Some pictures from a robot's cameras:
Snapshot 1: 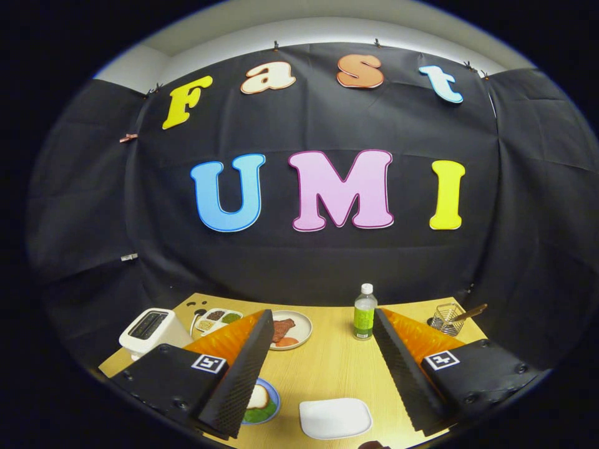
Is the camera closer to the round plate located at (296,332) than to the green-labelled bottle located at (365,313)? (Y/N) N
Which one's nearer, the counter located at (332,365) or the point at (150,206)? The counter located at (332,365).
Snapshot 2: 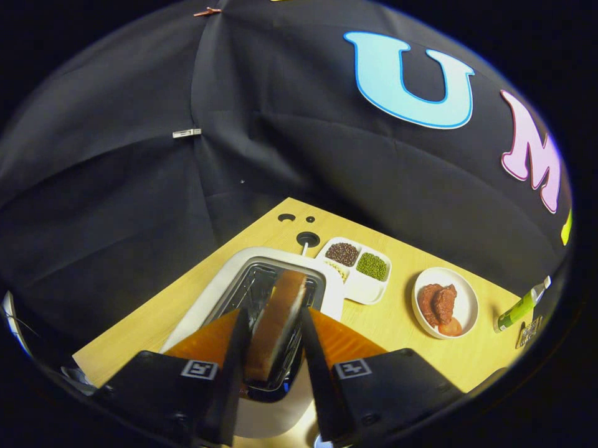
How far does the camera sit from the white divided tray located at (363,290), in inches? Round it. Depth: 13 in.
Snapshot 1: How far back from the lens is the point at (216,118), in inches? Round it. I'd say 27 in.
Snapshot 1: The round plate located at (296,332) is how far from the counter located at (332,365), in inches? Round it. About 7 in.
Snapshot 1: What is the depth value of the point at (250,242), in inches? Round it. About 30 in from the camera.
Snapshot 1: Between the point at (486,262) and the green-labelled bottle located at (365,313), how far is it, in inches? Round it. The distance is about 26 in.
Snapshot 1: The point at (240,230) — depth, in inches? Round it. The depth is 30 in.
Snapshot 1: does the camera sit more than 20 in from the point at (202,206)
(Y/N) Y
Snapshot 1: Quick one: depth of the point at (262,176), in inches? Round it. Approximately 27 in.
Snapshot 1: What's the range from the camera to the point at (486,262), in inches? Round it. 23 in or so.
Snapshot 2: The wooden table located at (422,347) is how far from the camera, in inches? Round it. It's about 10 in away.
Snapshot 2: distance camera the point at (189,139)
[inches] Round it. 22 in from the camera.
